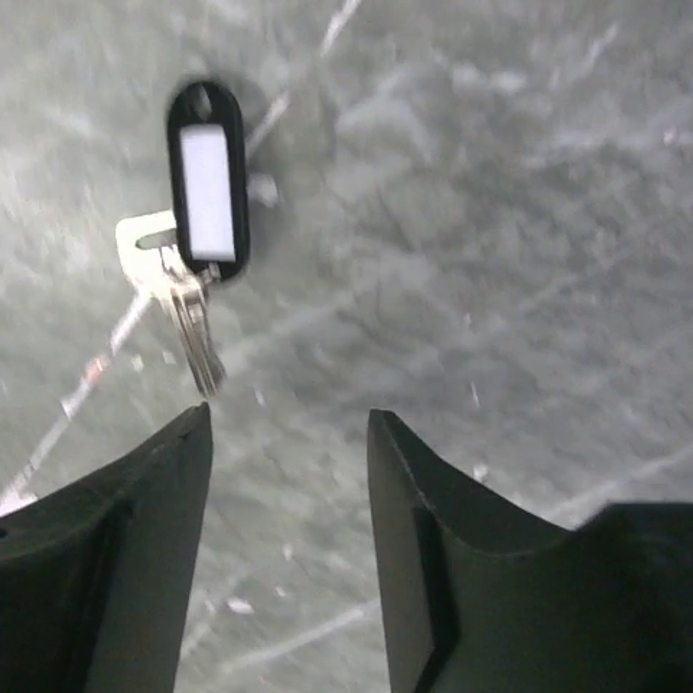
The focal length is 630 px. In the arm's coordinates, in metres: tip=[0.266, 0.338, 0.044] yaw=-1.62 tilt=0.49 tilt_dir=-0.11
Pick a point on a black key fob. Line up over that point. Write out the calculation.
Black key fob: pixel (207, 159)
Going straight down, the gripper lands at: (291, 364)
Offset right in the picture ≈ -0.019 m
Offset up in the picture ≈ 0.058 m
Picture right, in the arm's axes = (cos(yaw), sin(yaw)) = (cos(-1.62), sin(-1.62)) = (-0.049, -0.999)
Picture up, in the arm's axes = (-sin(yaw), cos(yaw)) = (0.999, -0.049)
Move = offset right × picture right + offset up × picture up = -0.019 × (-0.049, -0.999) + 0.058 × (0.999, -0.049) = (0.059, 0.016) m
Goal = tip + move = (0.266, 0.338) + (0.059, 0.016) = (0.325, 0.354) m
Distance to move = √(0.059² + 0.016²) = 0.061 m
Lined up to begin with (within 0.02 m)? 0.061 ≥ 0.02, so no
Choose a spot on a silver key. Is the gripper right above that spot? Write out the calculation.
Silver key: pixel (160, 277)
Going straight down, the gripper lands at: (291, 364)
Offset right in the picture ≈ -0.034 m
Offset up in the picture ≈ 0.027 m
Picture right, in the arm's axes = (cos(yaw), sin(yaw)) = (cos(-1.62), sin(-1.62)) = (-0.049, -0.999)
Picture up, in the arm's axes = (-sin(yaw), cos(yaw)) = (0.999, -0.049)
Move = offset right × picture right + offset up × picture up = -0.034 × (-0.049, -0.999) + 0.027 × (0.999, -0.049) = (0.029, 0.033) m
Goal = tip + move = (0.266, 0.338) + (0.029, 0.033) = (0.295, 0.371) m
Distance to move = √(0.029² + 0.033²) = 0.044 m
Lined up (within 0.02 m)? 0.044 ≥ 0.02, so no
